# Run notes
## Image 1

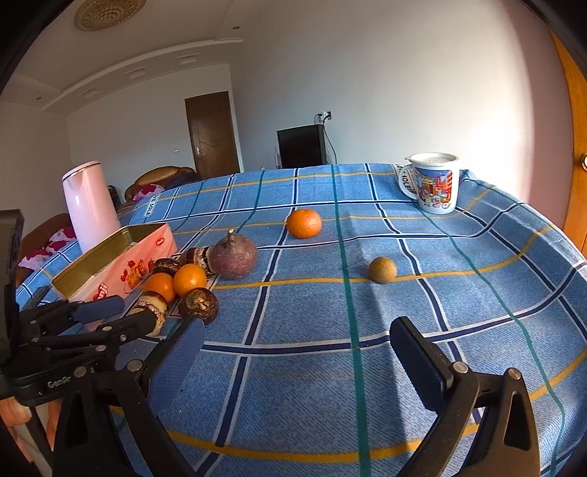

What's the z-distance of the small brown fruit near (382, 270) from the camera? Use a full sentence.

The small brown fruit near (382, 270) is at a depth of 197mm.

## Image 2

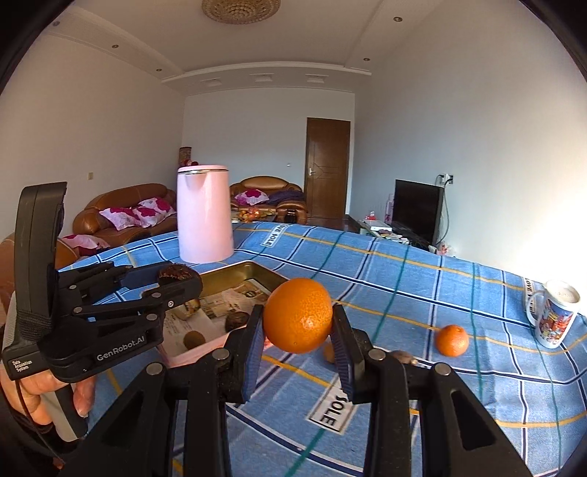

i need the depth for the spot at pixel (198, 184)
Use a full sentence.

Seen from the camera, the spot at pixel (198, 184) lies at a depth of 420mm.

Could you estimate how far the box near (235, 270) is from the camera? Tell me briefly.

The box near (235, 270) sits 370mm from the camera.

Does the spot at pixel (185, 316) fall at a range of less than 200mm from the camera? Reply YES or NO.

NO

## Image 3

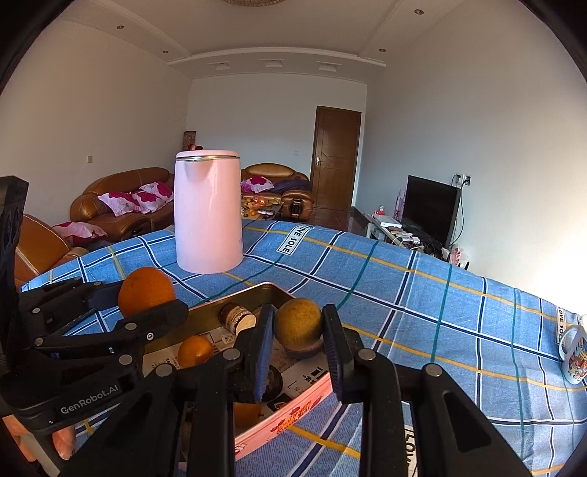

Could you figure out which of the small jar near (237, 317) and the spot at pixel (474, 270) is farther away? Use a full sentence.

Out of the small jar near (237, 317) and the spot at pixel (474, 270), the one further from the camera is the spot at pixel (474, 270).

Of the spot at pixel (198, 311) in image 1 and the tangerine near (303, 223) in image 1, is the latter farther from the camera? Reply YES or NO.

YES

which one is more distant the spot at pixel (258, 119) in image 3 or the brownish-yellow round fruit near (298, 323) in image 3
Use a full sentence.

Of the two, the spot at pixel (258, 119) in image 3 and the brownish-yellow round fruit near (298, 323) in image 3, the farther is the spot at pixel (258, 119) in image 3.

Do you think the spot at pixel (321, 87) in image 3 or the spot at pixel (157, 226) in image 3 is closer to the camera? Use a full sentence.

Between the spot at pixel (321, 87) in image 3 and the spot at pixel (157, 226) in image 3, the one that comes first in depth is the spot at pixel (157, 226) in image 3.

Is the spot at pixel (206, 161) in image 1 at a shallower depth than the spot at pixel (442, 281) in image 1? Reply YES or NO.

NO

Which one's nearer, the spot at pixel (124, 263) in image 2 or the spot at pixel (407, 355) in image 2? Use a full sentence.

Looking at the spot at pixel (124, 263) in image 2 and the spot at pixel (407, 355) in image 2, what sits nearer the lens is the spot at pixel (407, 355) in image 2.

